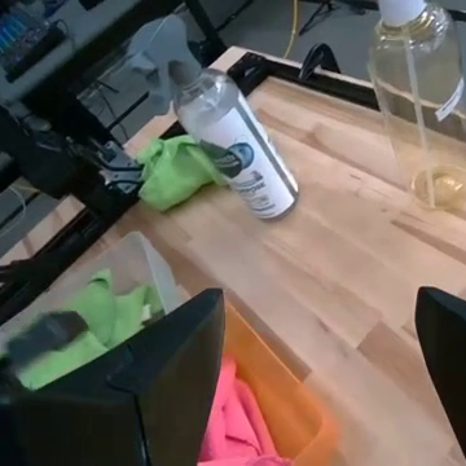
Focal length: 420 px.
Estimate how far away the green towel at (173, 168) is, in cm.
66.7
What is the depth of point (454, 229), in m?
0.450
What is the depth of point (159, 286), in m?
0.492
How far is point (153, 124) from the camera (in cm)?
85.4
